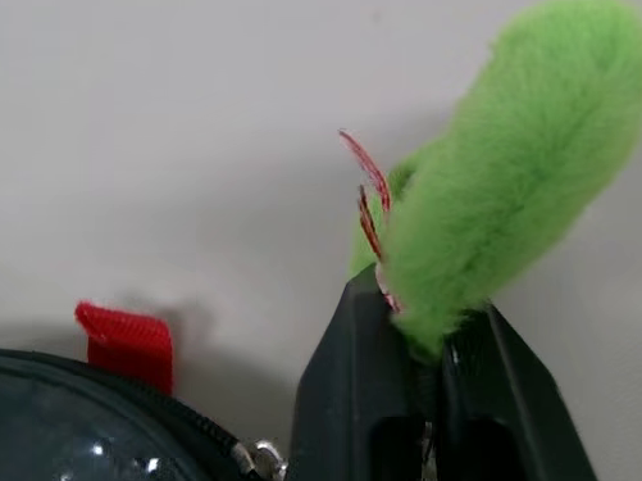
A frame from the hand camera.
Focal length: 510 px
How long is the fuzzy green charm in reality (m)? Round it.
0.05 metres
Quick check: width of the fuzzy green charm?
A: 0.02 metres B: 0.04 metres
A: 0.02 metres
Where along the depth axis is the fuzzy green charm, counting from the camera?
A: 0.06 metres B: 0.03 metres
A: 0.06 metres
